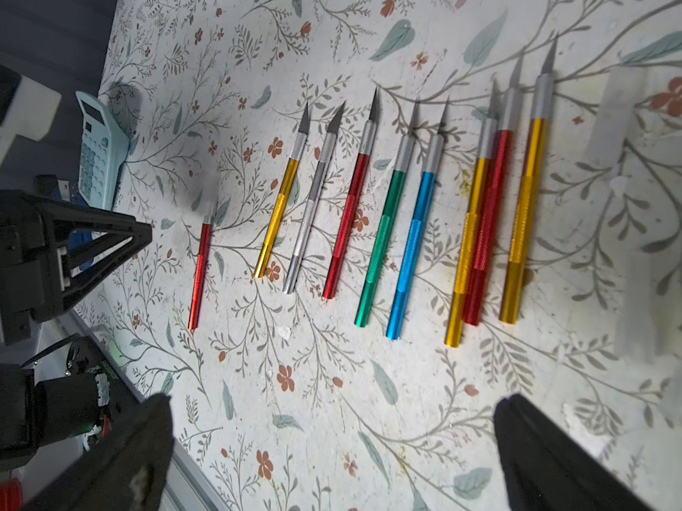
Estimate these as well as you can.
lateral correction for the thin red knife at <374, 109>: Right
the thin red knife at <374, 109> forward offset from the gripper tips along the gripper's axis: 0.175 meters
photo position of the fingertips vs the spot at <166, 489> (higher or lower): Higher
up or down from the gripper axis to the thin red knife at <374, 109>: Up
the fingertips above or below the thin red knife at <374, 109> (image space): Below
